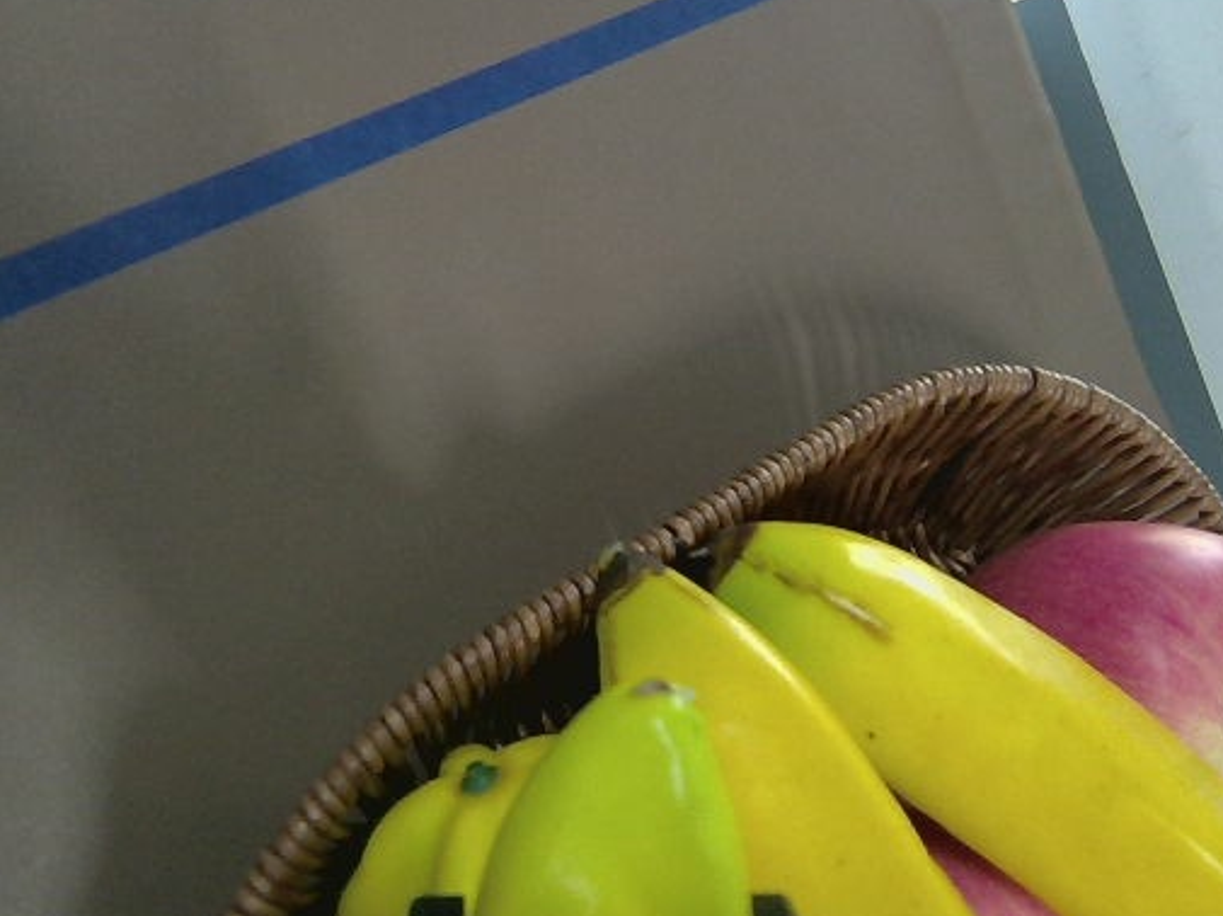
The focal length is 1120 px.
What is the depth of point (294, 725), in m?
0.23
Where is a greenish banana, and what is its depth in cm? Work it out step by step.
Pixel: (613, 825)
Opposite edges: (512, 806), (732, 806)
Size in the image = 732 − 512 = 220 px
Real size ≈ 2.8 cm
Distance from the camera = focal length × real size / size in the image = 1120 × 2.8 / 220 = 14.3 cm
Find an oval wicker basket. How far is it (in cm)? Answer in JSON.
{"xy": [938, 418], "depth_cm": 25.6}
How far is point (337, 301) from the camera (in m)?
0.23
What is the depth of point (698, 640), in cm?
18.5
